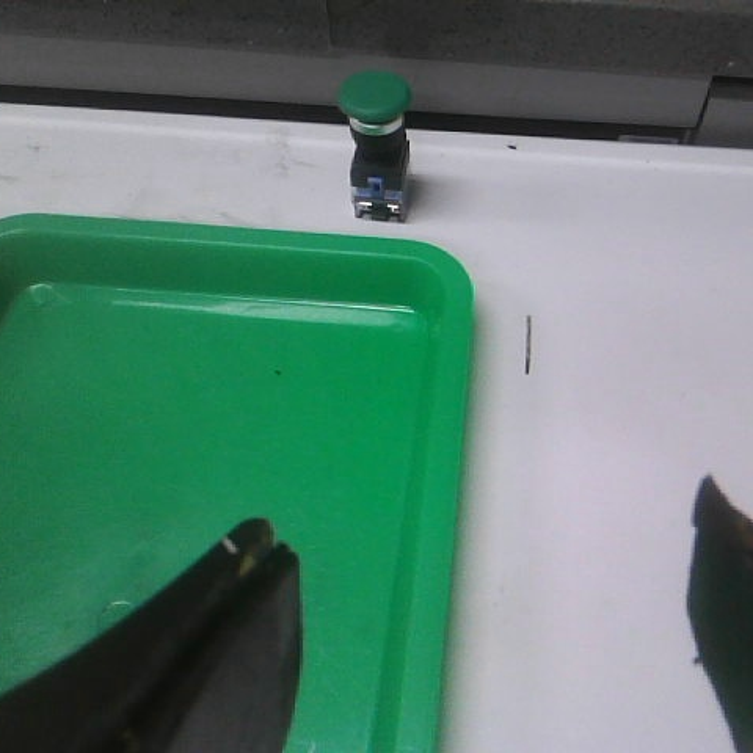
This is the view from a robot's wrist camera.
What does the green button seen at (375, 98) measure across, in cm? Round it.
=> 4 cm
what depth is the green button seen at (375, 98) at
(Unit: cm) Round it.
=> 40 cm
